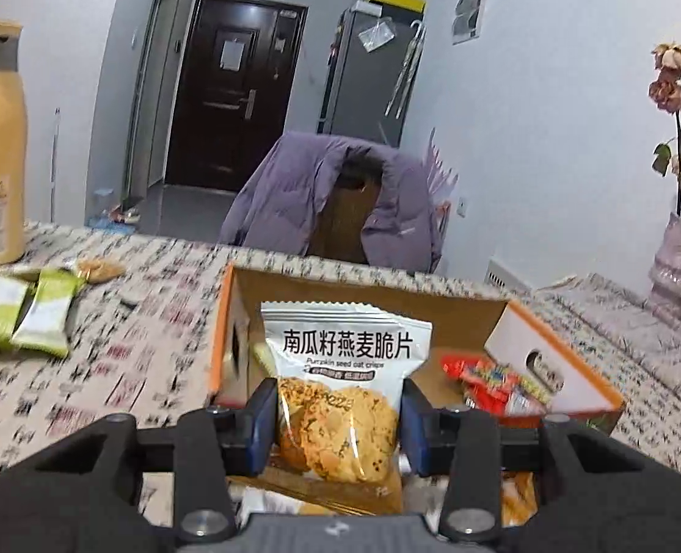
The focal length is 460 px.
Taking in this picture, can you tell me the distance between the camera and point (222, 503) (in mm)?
65

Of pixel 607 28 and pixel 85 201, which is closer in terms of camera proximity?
pixel 607 28

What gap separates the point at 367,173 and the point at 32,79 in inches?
90.63

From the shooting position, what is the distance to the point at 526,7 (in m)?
1.593

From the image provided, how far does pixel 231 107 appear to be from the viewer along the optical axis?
4497 mm

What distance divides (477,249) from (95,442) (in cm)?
193.3

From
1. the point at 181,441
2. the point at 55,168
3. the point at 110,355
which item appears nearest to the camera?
the point at 181,441

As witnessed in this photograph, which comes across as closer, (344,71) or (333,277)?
(333,277)

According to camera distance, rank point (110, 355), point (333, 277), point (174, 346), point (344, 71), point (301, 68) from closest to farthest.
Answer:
point (110, 355), point (174, 346), point (333, 277), point (344, 71), point (301, 68)

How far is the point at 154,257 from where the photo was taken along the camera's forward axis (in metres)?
0.615

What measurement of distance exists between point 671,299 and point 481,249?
114.6 cm

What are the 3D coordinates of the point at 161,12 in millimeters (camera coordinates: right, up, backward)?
(-1588, 2349, -3346)

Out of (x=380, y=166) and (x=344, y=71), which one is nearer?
(x=380, y=166)

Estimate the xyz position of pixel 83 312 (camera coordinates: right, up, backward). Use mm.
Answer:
(-273, -38, -431)

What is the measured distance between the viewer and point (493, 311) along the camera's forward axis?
20.76 inches

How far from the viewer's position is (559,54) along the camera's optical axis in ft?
4.531

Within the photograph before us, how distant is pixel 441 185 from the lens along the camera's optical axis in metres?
2.352

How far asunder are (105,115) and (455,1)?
2.308 metres

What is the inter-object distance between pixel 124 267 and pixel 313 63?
4515 mm

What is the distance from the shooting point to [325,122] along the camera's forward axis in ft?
10.207

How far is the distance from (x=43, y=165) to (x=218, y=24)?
272.8 cm

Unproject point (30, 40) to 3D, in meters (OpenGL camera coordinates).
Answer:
(-1.892, 1.444, -2.032)

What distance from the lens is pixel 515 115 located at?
5.510 ft
